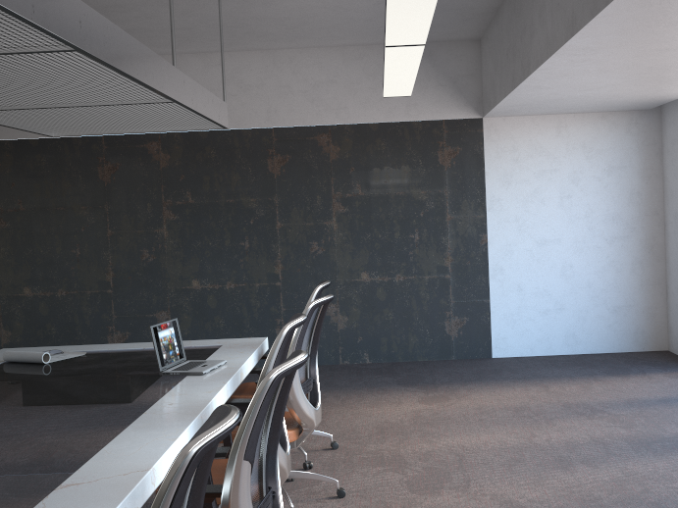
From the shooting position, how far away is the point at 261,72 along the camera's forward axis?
9.16 m

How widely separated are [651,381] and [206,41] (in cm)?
527

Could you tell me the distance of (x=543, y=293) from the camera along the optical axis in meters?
9.14

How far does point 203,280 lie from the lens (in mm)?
9300

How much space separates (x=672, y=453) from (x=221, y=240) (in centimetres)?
528

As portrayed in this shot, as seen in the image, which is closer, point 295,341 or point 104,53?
point 104,53

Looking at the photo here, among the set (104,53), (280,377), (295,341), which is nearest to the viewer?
(280,377)

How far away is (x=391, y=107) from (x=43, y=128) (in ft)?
12.8

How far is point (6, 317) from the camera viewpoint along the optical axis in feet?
30.9

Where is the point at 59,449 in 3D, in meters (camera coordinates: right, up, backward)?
(-1.08, -0.76, -3.41)

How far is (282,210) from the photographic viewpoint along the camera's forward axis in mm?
9219

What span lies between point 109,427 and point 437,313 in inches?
229

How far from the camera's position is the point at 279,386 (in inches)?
118

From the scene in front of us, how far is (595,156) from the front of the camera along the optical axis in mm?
9037

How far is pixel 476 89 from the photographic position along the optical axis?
357 inches

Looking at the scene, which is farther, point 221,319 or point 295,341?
point 221,319

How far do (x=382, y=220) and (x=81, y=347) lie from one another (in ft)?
12.8

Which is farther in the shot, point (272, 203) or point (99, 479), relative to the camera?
point (272, 203)

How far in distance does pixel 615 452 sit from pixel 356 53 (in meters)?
5.17

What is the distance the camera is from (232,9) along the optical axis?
7.29 meters

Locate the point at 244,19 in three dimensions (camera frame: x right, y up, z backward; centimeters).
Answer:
(-83, 207, -767)

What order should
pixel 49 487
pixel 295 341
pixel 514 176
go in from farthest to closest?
pixel 514 176, pixel 295 341, pixel 49 487

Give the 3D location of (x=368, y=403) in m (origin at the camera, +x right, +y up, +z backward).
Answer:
(0.25, -1.26, -7.32)
